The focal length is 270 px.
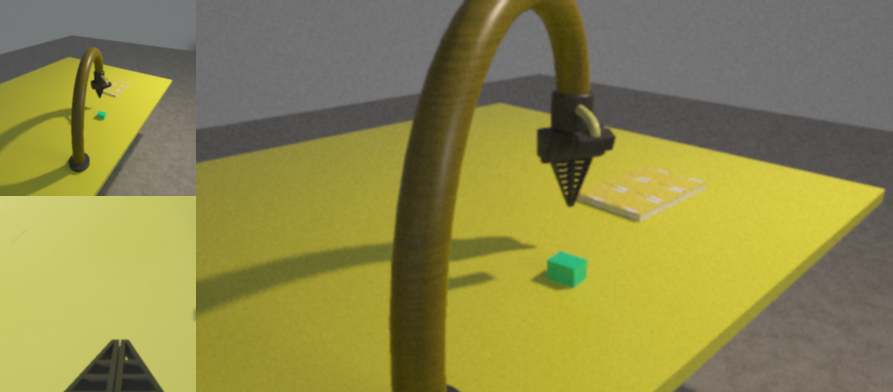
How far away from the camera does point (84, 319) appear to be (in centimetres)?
20.8

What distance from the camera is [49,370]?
0.232 metres

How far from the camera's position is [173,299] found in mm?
193

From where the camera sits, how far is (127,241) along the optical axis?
0.591 ft

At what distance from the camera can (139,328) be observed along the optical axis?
20.5 centimetres

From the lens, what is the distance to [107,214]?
175mm

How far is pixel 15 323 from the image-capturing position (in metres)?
0.217

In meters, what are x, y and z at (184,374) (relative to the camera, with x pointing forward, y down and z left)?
(0.217, 0.064, -0.070)

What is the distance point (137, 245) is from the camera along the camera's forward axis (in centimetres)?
18.0

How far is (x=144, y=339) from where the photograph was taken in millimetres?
209
